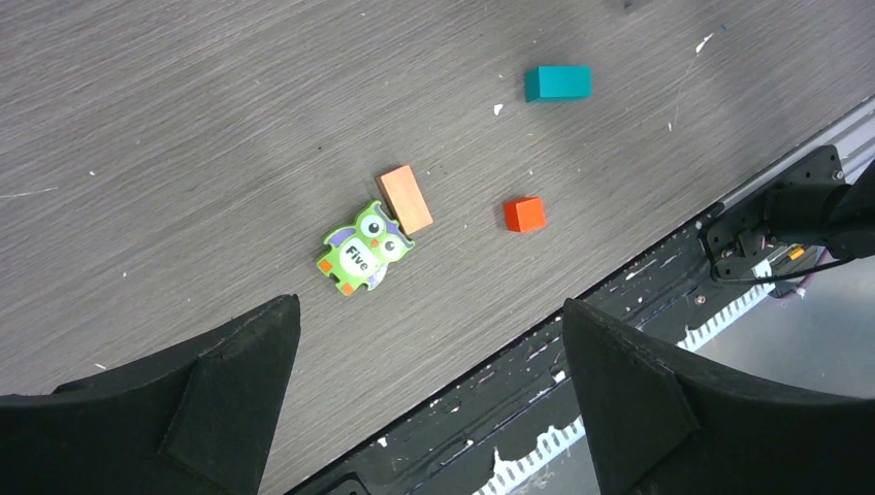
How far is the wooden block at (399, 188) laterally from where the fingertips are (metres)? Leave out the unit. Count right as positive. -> -0.026
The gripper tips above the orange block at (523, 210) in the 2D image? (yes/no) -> No.
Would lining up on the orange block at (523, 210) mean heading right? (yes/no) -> Yes.
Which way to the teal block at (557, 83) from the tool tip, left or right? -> right
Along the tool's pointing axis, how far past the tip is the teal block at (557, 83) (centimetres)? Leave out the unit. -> 26.2
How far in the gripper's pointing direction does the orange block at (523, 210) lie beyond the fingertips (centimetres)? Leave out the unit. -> 18.4
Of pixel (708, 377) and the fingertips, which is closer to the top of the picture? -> The fingertips.
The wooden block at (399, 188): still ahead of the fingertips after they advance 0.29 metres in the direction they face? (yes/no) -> No.
